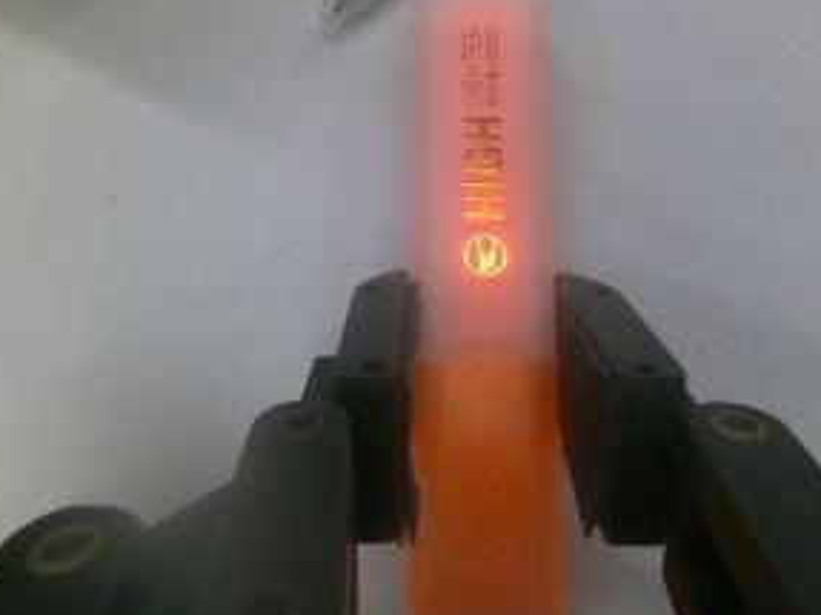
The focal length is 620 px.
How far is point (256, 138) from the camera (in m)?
0.134
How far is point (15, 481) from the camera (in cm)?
11.9
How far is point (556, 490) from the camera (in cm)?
8.2
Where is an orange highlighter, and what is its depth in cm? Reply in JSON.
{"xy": [487, 584], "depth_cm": 7.7}
